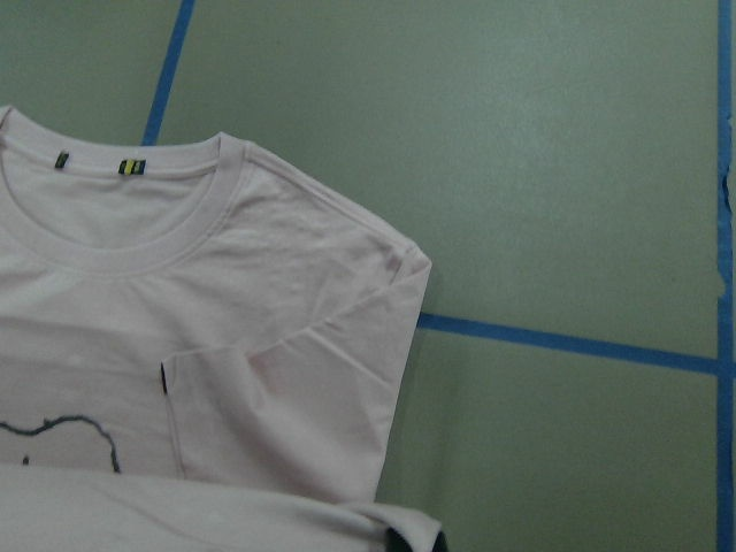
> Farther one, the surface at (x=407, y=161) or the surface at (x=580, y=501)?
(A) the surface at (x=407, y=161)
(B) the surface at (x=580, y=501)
(A)
